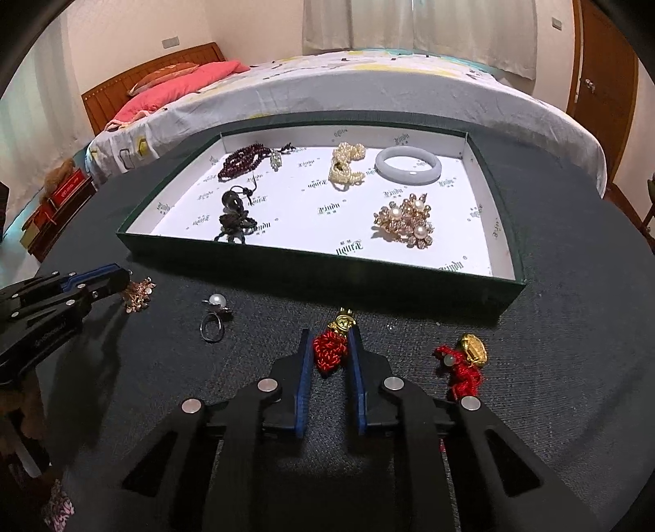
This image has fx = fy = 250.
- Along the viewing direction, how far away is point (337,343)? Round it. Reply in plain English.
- About 13 centimeters from the camera.
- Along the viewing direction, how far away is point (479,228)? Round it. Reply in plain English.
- About 17 centimeters from the camera.
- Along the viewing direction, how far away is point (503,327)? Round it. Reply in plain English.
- About 12 centimeters from the camera.
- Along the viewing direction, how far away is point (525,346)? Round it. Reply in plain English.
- About 11 centimeters from the camera.
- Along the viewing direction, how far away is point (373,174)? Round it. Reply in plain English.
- About 23 centimeters from the camera.
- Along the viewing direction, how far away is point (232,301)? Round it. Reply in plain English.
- About 16 centimeters from the camera.
